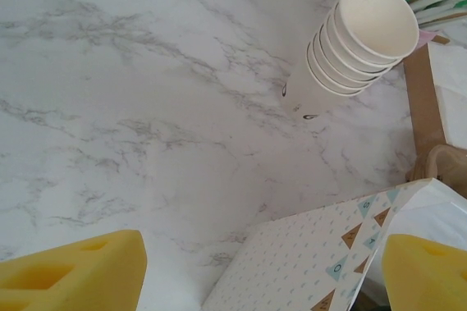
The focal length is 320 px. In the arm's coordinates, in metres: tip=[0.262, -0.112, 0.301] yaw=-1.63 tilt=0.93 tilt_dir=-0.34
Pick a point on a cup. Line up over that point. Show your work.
Cup: pixel (376, 23)
Spot straight below the gripper: (172, 264)
Offset right in the image ≈ 0.156 m
Offset up in the image ≈ 0.228 m
Image right, in the arm's axes = (cos(yaw), sin(yaw)) = (cos(-1.63), sin(-1.63)) = (-0.059, -0.998)
Image up, in the arm's axes = (-sin(yaw), cos(yaw)) = (0.998, -0.059)
Move = offset right × image right + offset up × image up = 0.156 × (-0.059, -0.998) + 0.228 × (0.998, -0.059) = (0.218, -0.169) m
Goal = tip + move = (0.262, -0.112) + (0.218, -0.169) = (0.480, -0.281) m
Length of the move = √(0.218² + (-0.169)²) = 0.276 m
Lined up before moving (within 0.02 m)? 0.276 ≥ 0.02, so no
